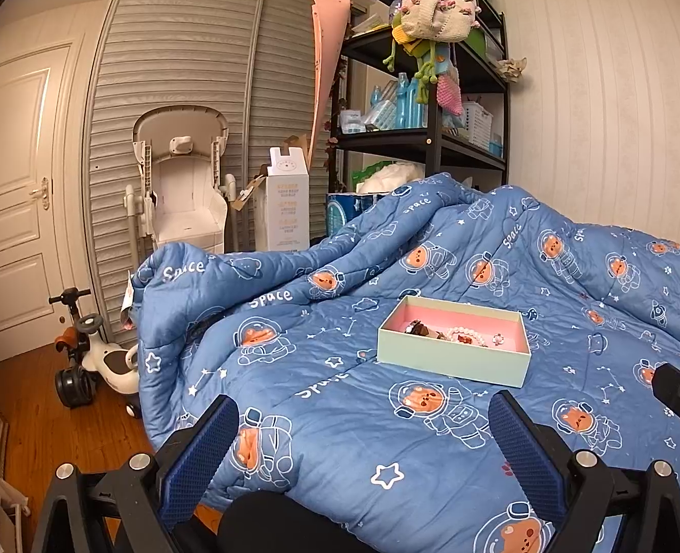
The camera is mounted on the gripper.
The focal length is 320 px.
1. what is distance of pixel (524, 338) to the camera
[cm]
36.0 cm.
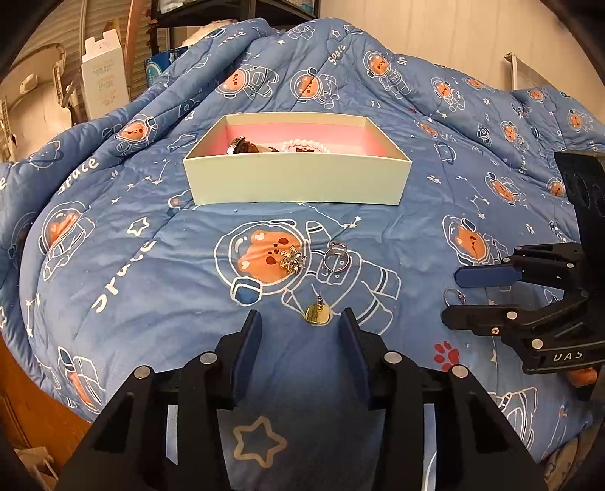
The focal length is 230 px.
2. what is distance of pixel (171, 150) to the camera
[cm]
27.8 cm.
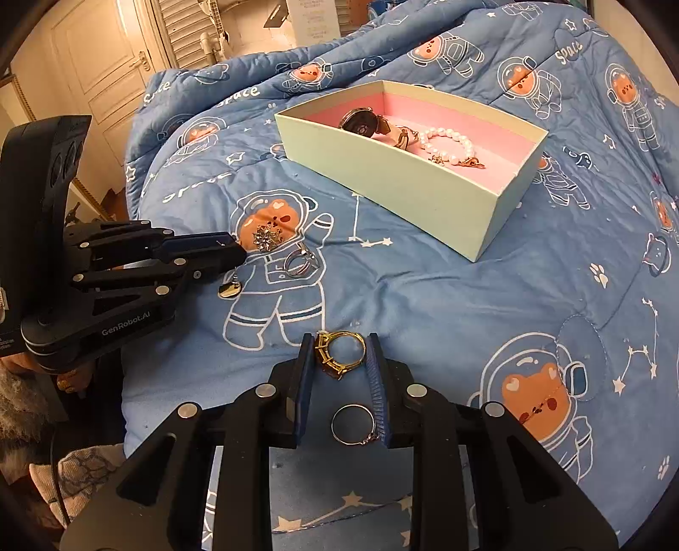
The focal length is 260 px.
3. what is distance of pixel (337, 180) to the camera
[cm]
19.4 cm.
